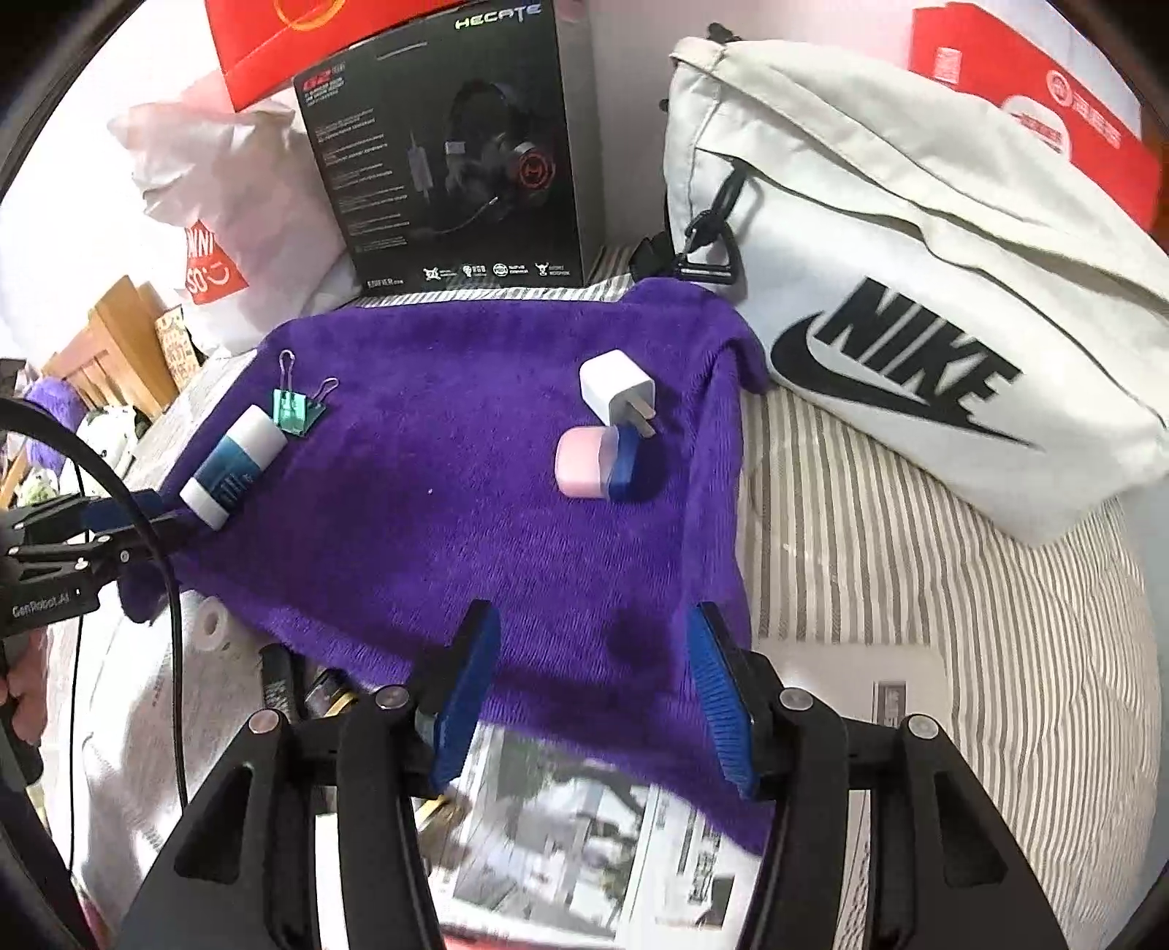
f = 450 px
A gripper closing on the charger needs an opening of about 3.0 centimeters.
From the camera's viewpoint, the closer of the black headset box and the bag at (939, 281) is the bag.
